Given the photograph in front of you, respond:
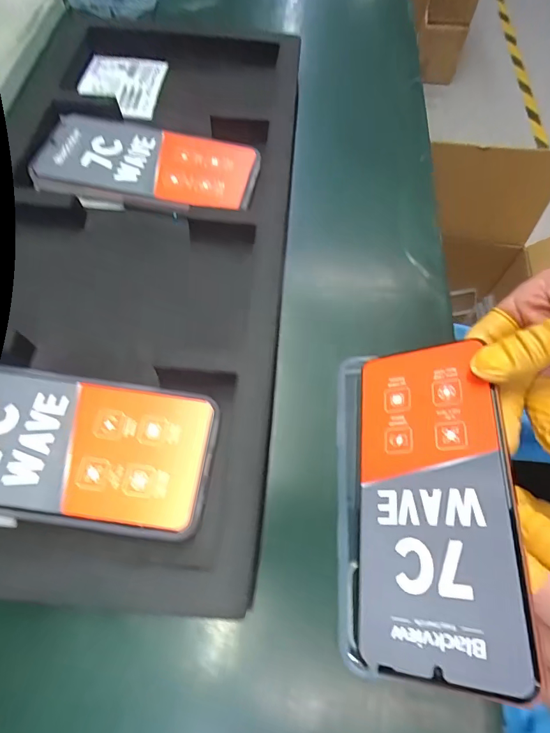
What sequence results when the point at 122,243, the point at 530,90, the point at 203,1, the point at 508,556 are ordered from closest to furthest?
1. the point at 508,556
2. the point at 122,243
3. the point at 203,1
4. the point at 530,90

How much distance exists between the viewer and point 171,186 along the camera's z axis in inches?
12.46

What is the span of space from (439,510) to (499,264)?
83.0cm

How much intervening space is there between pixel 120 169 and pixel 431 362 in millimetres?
272

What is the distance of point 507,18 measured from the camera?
61.95 inches

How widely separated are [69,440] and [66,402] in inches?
0.91

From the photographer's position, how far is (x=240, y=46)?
38.7 centimetres

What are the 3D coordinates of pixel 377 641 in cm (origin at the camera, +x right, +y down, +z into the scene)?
(4.7, 12.6, 18.8)

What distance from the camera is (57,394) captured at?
23.6cm

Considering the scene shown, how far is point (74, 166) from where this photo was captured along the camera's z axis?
31.9 centimetres

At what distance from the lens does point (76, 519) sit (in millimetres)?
208

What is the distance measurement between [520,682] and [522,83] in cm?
203.3

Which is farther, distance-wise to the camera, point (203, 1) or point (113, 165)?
point (203, 1)

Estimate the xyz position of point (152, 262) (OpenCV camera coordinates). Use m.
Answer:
(-0.087, -0.074, 0.293)

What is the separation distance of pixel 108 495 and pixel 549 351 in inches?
9.10

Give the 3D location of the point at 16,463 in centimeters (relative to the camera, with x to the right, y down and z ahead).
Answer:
(-13.7, 5.1, 21.7)

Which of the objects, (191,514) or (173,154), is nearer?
(191,514)

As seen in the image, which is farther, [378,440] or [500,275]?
[500,275]

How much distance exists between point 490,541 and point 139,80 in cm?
46.1

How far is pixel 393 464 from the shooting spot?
0.221 metres

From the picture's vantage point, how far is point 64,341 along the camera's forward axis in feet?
0.885

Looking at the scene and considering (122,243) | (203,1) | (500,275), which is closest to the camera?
(122,243)

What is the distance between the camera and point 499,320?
0.767 feet
